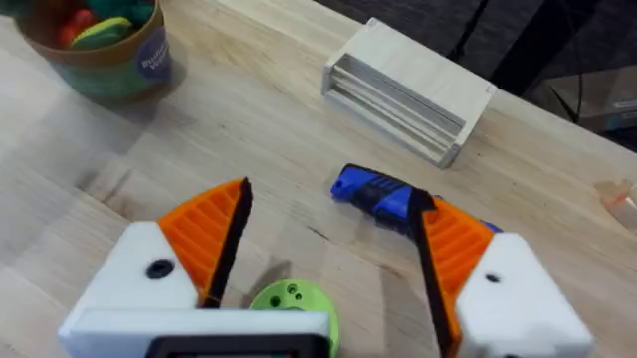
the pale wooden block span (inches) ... 7.1
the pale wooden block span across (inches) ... 4.6
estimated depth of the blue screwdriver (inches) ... 14.9
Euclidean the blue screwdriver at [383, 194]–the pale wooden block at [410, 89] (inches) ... 5.2
